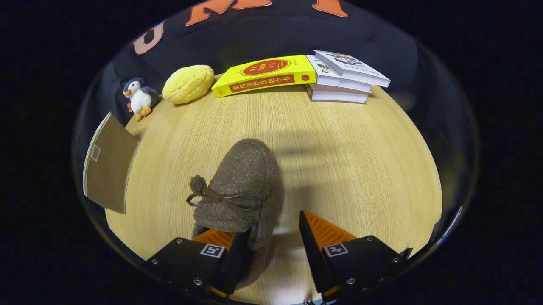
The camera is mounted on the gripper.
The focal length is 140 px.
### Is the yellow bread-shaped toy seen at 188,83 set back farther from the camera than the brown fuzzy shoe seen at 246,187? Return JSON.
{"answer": true}

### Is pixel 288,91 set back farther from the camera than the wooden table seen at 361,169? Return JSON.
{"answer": true}

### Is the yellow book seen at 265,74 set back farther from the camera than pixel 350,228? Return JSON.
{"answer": true}

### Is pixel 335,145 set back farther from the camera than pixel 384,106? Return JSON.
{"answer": false}

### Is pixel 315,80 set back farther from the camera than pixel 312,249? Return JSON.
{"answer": true}

